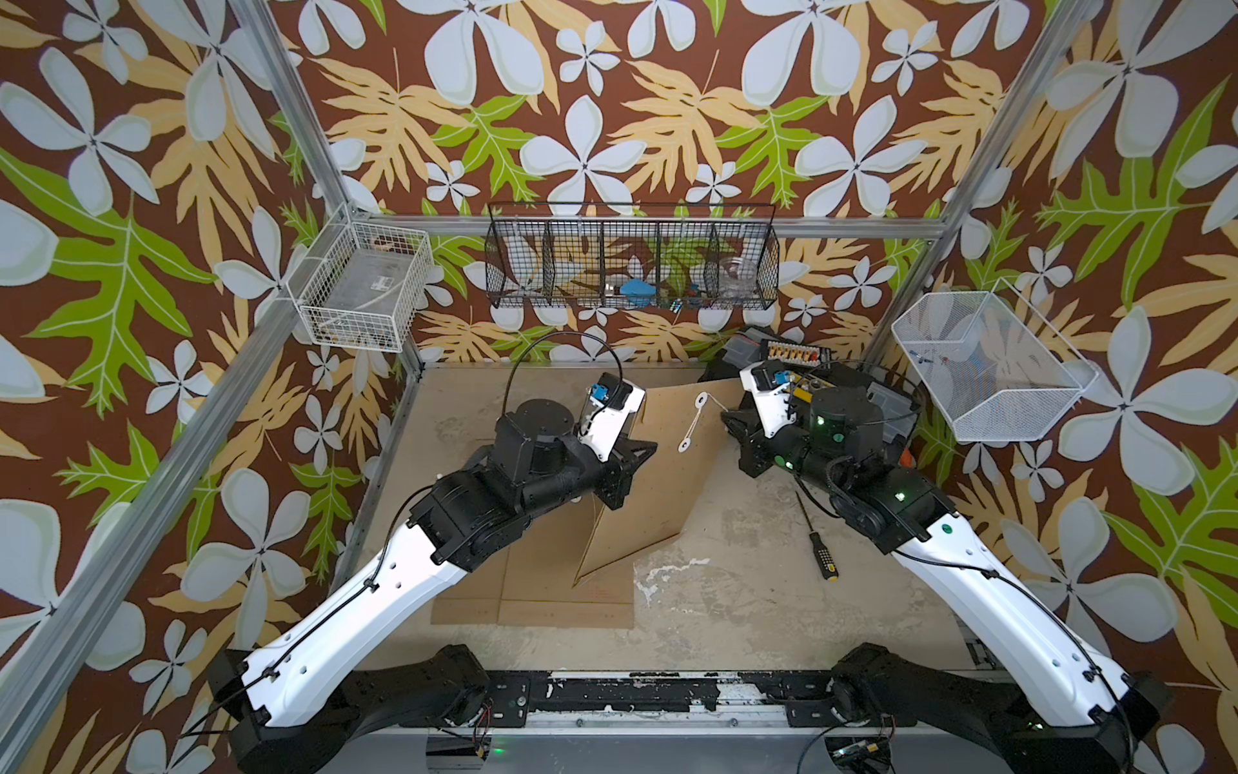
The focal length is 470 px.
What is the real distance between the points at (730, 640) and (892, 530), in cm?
44.6
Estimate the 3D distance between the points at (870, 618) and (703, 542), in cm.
31.6
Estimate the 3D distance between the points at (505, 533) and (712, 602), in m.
0.55
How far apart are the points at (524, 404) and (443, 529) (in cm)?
13.5
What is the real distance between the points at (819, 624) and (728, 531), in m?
0.22
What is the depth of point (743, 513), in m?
0.97
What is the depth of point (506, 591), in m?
0.86
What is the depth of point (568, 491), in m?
0.50
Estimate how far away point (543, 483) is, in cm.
48.6
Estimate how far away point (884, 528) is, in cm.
47.7
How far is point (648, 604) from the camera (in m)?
0.86
